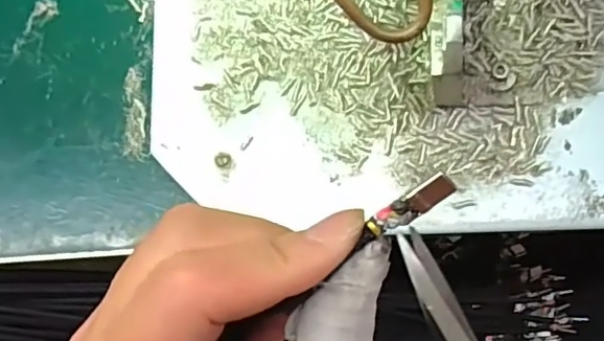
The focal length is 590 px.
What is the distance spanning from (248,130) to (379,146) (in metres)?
0.053

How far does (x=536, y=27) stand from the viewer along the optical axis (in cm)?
21.2

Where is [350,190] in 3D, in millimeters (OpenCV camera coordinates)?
(20, 8, 228)

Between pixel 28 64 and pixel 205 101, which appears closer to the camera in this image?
pixel 205 101

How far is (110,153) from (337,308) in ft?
0.537

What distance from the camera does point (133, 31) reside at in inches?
10.99

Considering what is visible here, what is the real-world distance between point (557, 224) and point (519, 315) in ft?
0.719

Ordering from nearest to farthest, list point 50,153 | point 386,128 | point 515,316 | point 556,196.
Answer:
point 556,196 → point 386,128 → point 50,153 → point 515,316

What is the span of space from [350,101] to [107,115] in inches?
4.34

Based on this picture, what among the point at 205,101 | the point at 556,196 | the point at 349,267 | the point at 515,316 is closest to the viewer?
the point at 349,267

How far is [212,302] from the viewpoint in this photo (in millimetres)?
126

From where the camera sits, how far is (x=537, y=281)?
41.3 centimetres

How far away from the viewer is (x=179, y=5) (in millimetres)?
258

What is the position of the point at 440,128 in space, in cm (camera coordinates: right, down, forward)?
(5.3, -1.6, 22.1)

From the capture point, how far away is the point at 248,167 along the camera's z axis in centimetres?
24.1

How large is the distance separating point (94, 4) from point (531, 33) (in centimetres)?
19.0

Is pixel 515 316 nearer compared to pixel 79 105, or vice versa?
pixel 79 105

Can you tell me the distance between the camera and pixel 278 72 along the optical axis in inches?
9.54

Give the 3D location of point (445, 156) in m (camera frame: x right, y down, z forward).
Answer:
(0.055, -0.005, 0.218)

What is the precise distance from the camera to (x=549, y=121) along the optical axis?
211 mm

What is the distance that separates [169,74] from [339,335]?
0.151m

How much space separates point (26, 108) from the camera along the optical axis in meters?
0.286

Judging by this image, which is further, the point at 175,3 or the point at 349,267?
the point at 175,3
